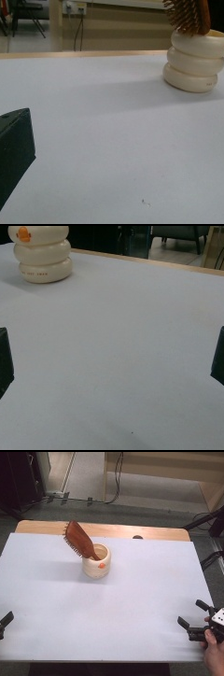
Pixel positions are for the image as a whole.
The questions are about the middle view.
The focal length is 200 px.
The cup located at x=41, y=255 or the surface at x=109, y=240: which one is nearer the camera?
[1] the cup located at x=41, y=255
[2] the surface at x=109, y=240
[1]
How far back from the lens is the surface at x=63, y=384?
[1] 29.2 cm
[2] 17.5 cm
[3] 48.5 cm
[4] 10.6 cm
[2]
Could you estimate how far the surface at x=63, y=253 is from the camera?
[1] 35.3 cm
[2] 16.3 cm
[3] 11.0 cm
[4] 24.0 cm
[1]
